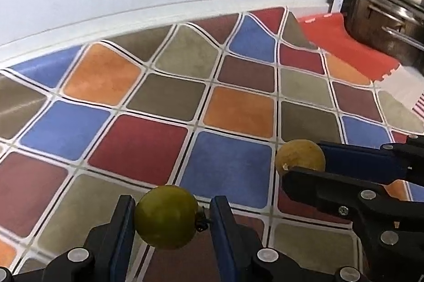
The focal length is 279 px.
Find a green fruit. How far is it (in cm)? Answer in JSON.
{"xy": [167, 217], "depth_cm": 10.6}
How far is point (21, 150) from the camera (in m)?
0.220
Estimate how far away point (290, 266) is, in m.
0.070
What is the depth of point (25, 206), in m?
0.181
